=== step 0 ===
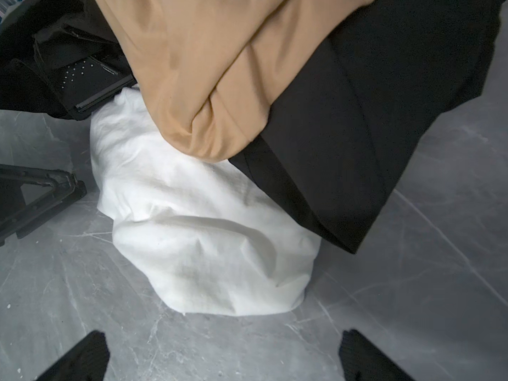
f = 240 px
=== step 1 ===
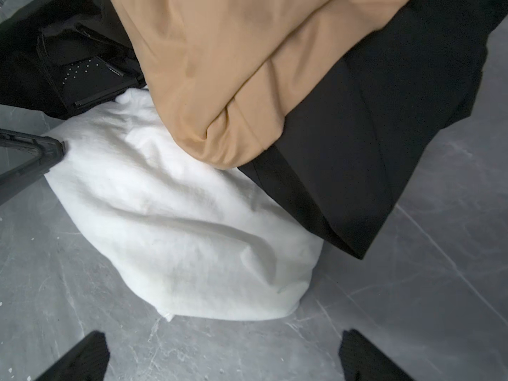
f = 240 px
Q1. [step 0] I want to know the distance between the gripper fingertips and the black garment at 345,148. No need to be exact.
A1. about 4 inches

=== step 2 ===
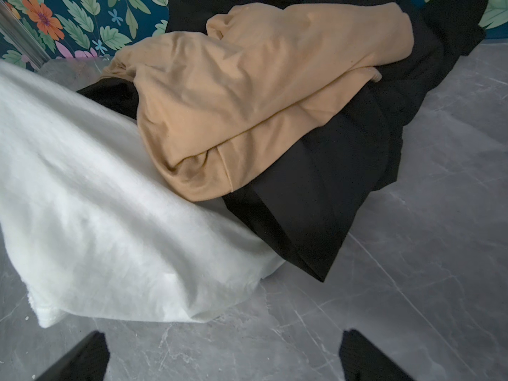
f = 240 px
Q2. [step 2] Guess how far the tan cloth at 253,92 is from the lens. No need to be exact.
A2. about 8 inches

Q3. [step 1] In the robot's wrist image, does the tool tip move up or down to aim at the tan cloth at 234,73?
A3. up

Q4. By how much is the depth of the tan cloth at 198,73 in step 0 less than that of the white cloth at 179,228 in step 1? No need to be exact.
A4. 2 inches

